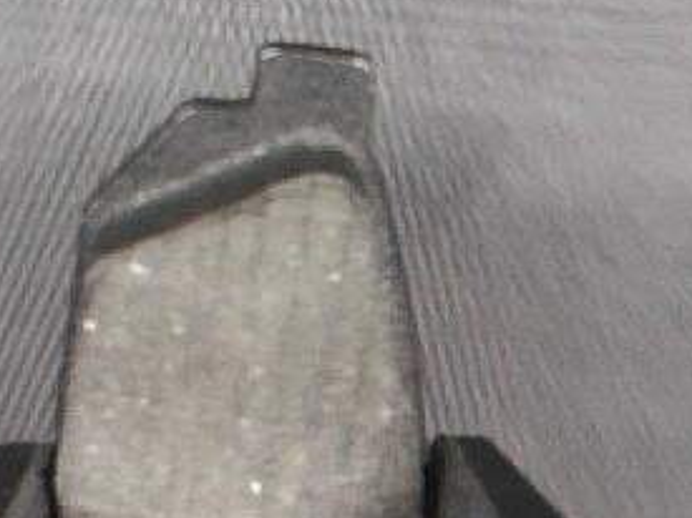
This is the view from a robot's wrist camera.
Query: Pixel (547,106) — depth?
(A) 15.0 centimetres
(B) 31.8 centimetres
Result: A
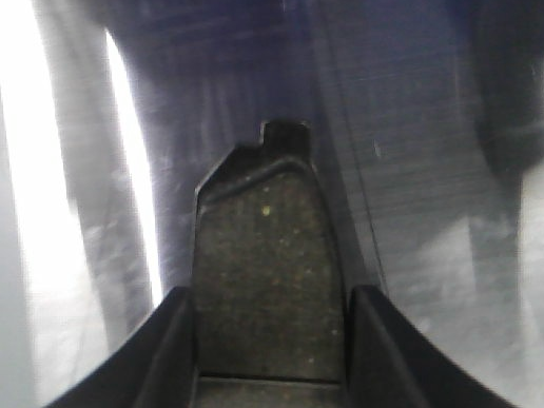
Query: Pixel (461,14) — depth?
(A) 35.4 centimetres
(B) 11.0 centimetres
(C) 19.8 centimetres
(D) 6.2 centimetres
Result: A
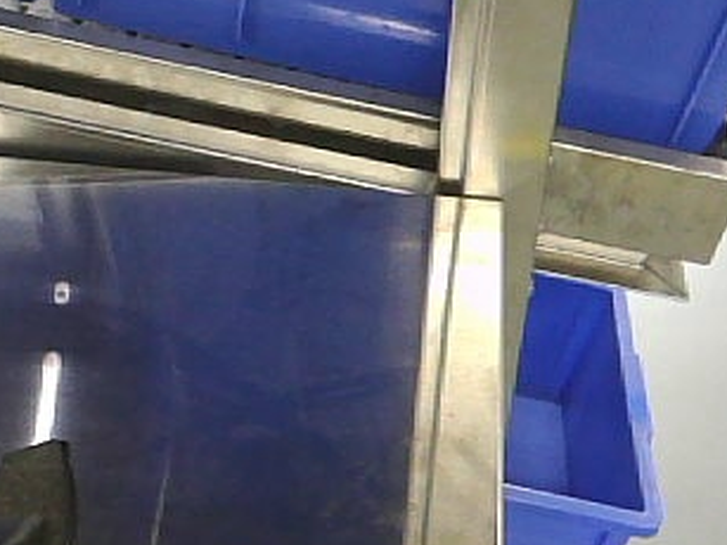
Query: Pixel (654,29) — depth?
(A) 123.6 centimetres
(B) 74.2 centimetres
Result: B
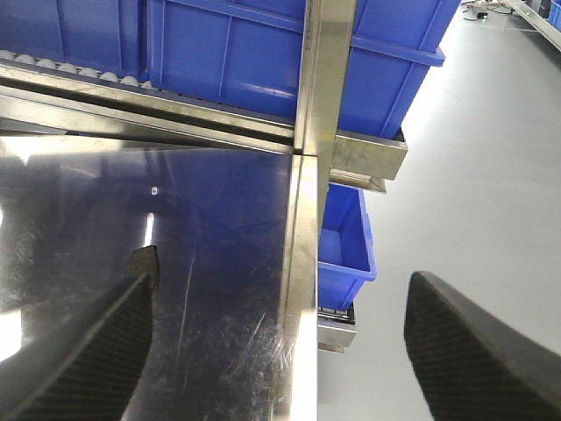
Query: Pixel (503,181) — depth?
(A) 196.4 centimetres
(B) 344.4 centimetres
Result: A
